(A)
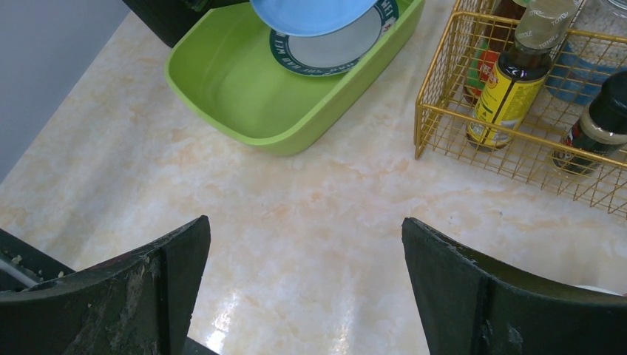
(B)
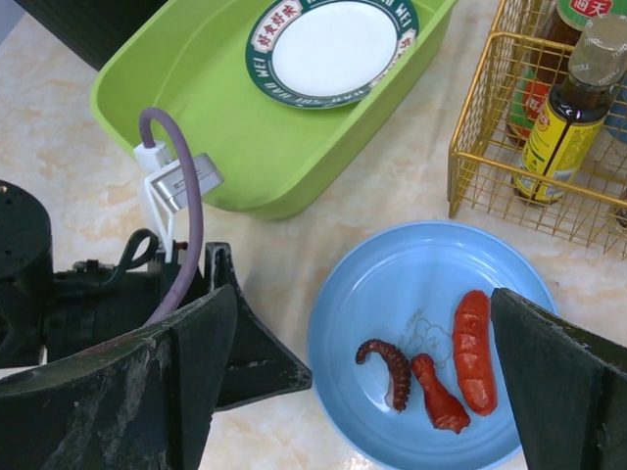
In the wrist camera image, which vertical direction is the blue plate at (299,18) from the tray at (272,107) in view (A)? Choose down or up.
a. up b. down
a. up
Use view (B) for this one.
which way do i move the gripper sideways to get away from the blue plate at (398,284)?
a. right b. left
b. left
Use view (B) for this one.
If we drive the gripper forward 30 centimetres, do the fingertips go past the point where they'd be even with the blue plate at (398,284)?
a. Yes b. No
a. Yes
